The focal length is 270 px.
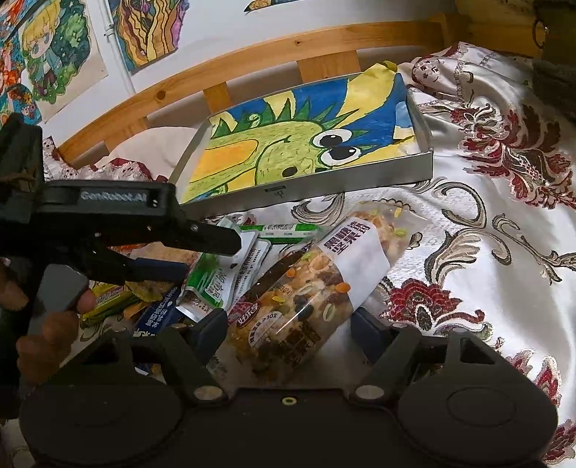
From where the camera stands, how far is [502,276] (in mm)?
133

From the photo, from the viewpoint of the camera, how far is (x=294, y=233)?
0.846ft

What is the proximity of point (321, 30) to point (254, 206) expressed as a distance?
1.239ft

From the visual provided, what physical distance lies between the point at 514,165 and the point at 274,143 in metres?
0.323

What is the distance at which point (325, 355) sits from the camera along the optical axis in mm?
138

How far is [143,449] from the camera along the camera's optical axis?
3.2cm

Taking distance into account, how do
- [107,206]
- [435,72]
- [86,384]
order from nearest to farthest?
[86,384] → [107,206] → [435,72]

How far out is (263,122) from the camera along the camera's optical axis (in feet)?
1.473

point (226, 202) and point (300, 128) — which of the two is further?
point (300, 128)

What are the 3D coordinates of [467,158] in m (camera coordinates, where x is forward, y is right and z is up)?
(0.238, 0.188, 0.082)

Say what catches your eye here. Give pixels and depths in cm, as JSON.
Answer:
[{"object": "embroidered cloth", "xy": [489, 251], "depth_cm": 14.8}]

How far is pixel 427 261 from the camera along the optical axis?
0.527ft

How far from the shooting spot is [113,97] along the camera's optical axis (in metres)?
0.497

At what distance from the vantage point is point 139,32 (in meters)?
0.418

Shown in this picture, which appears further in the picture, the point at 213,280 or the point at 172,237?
the point at 213,280

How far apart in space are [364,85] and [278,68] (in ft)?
0.574

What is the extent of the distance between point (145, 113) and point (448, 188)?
55.2cm

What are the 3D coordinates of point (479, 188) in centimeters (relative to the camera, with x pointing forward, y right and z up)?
(20.1, 17.1, 4.3)
